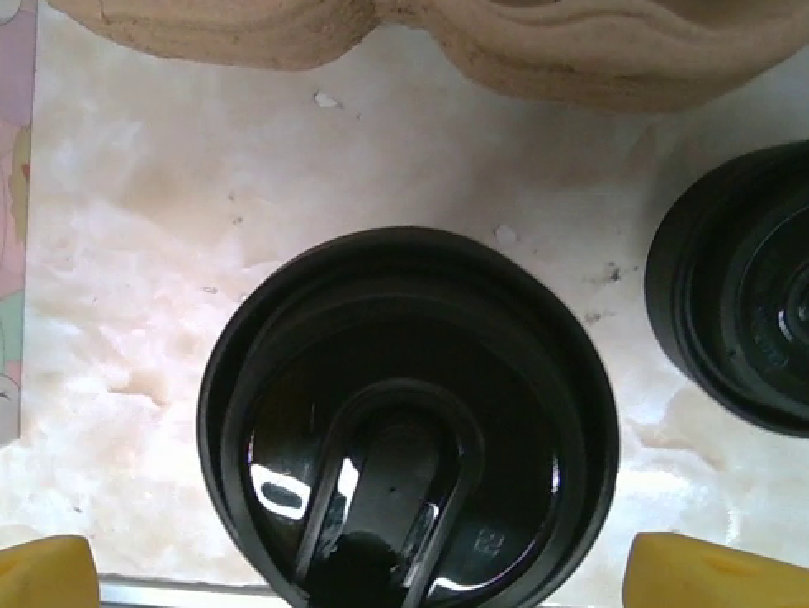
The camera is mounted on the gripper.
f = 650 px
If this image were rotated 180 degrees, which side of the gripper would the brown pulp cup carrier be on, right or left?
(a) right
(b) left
(b) left
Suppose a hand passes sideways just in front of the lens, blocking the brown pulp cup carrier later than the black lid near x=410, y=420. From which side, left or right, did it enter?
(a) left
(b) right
(a) left
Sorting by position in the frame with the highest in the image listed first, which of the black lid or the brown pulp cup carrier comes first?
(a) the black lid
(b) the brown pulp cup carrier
(b) the brown pulp cup carrier
